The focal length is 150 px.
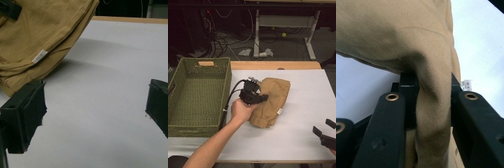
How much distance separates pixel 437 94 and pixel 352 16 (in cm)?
6.0

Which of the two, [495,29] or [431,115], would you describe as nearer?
[431,115]

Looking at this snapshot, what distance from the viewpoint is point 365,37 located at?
0.080 meters

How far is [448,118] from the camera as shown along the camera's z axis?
0.081 metres

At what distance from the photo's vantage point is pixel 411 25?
81 millimetres

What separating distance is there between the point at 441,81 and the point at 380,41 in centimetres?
3.9

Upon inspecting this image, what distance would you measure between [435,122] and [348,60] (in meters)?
0.170

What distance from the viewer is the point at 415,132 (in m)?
0.092

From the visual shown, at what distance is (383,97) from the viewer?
80 mm

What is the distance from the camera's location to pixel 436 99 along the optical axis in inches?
3.12

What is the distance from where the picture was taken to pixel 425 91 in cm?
8.5

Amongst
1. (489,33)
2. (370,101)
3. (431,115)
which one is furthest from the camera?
(489,33)

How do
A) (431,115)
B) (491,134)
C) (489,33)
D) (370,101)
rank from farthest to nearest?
(489,33) > (370,101) > (431,115) > (491,134)

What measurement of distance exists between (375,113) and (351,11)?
5.4 cm

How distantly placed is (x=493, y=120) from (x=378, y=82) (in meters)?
0.165

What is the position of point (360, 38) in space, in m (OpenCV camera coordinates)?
(-0.032, -0.024, 0.080)

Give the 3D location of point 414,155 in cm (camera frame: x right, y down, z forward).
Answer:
(-0.3, 4.5, 9.4)

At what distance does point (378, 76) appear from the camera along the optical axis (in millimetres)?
207

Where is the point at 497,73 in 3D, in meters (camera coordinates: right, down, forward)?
(0.146, -0.021, 0.291)

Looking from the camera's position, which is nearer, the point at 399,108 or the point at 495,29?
the point at 399,108

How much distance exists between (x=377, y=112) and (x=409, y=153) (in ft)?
0.139

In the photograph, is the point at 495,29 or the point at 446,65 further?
the point at 495,29

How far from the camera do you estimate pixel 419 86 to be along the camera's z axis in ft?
0.297
